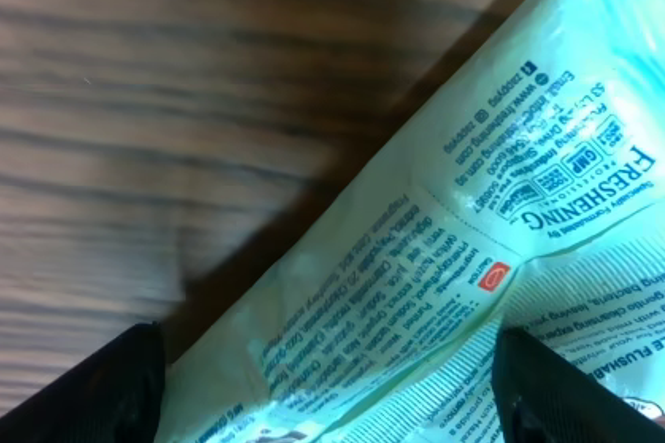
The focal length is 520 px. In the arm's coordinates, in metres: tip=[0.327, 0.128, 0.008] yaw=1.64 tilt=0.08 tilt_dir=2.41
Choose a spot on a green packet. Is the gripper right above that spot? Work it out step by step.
Green packet: at (568, 208)
Where the gripper would land: (332, 353)
Offset right in the image ≈ 0.041 m
Offset up in the image ≈ 0.028 m
Image right, in the arm's axes = (cos(yaw), sin(yaw)) = (cos(1.64), sin(1.64)) = (-0.069, 0.998)
Image up, in the arm's axes = (-sin(yaw), cos(yaw)) = (-0.998, -0.069)
Move = offset right × image right + offset up × image up = 0.041 × (-0.069, 0.998) + 0.028 × (-0.998, -0.069) = (-0.031, 0.039) m
Goal = tip + move = (0.327, 0.128) + (-0.031, 0.039) = (0.296, 0.167) m
Length of the move = √((-0.031)² + 0.039²) = 0.050 m
Lined up (within 0.02 m)? 0.050 ≥ 0.02, so no
